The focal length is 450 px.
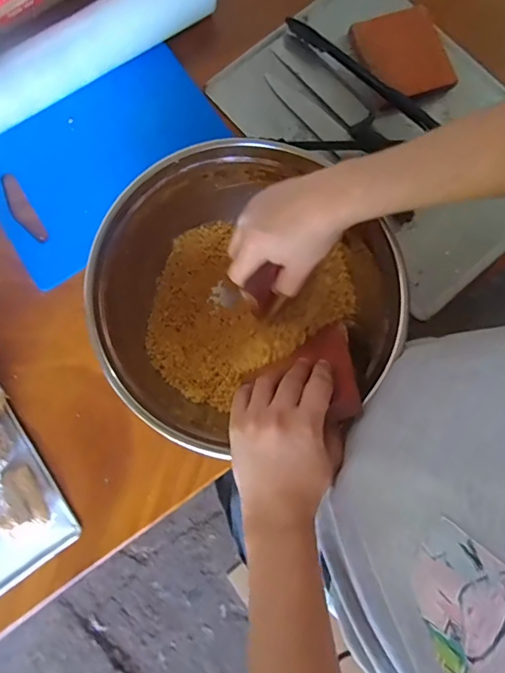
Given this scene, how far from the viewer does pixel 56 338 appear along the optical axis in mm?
588

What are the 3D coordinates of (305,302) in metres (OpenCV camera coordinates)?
(0.057, -0.042, 0.529)

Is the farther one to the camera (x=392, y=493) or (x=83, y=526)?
(x=83, y=526)

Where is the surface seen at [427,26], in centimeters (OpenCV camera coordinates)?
(26.0, -46.3, 65.1)

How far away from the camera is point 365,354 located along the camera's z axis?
0.540 meters

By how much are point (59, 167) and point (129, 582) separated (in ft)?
3.730

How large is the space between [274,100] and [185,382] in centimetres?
41.9

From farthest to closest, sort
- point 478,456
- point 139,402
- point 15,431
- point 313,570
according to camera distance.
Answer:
1. point 15,431
2. point 139,402
3. point 313,570
4. point 478,456

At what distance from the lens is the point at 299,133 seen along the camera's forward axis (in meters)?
0.626

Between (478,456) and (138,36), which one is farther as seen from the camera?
(138,36)

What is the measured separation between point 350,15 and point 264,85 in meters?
0.192

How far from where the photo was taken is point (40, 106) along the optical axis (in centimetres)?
56.4

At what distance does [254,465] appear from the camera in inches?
15.52

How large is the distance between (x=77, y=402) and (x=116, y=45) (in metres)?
0.502

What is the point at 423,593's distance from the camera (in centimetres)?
29.3

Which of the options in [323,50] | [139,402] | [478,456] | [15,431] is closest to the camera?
[478,456]

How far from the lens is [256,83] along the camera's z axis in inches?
24.55

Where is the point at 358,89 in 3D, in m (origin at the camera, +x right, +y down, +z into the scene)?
(0.154, -0.363, 0.641)

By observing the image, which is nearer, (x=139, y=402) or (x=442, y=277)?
(x=139, y=402)

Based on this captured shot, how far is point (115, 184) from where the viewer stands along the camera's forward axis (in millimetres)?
611

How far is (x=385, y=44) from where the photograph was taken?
643 millimetres

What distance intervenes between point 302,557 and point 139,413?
0.577 feet

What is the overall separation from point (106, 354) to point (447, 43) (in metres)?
0.668
